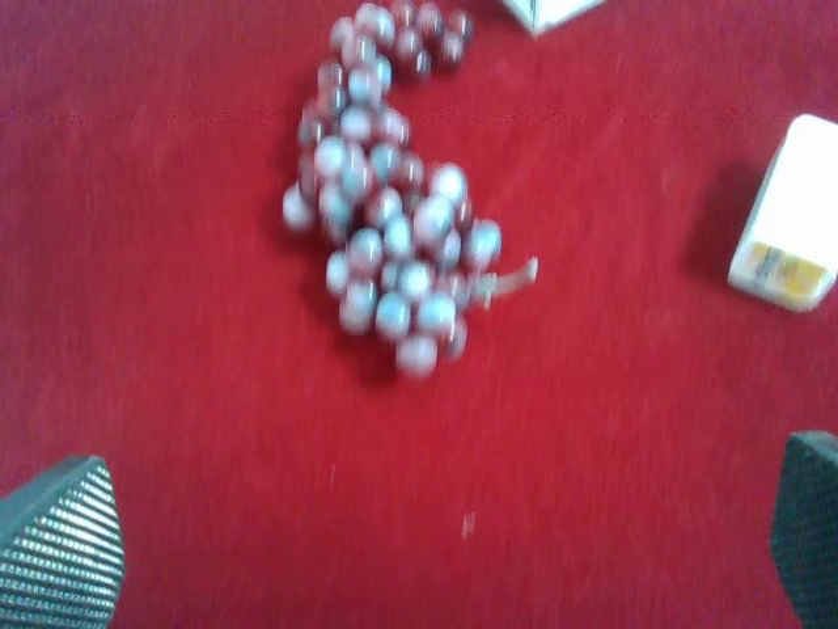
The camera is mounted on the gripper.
From the fingertips, the distance to the grapes at (386,211) comes to 0.269 m.
The distance separating the yellow-white carton at (788,216) from the fingertips is 0.326 m.
